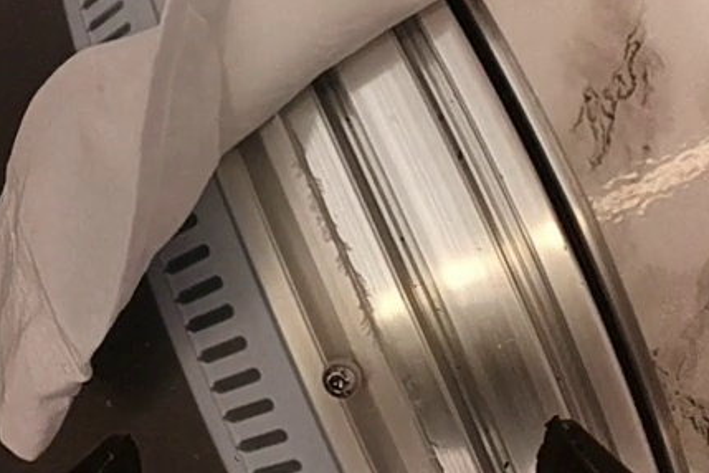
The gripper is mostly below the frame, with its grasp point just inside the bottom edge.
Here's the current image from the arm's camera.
How far forward along the gripper's axis does the metal rail at 475,281 sit relative to the gripper's fingertips? Tell me briefly.
Answer:
About 0.063 metres, forward only.
Which direction, left or right, aligns the end effector with the metal rail at 475,281? Answer in a sentence.
Answer:
That's right.
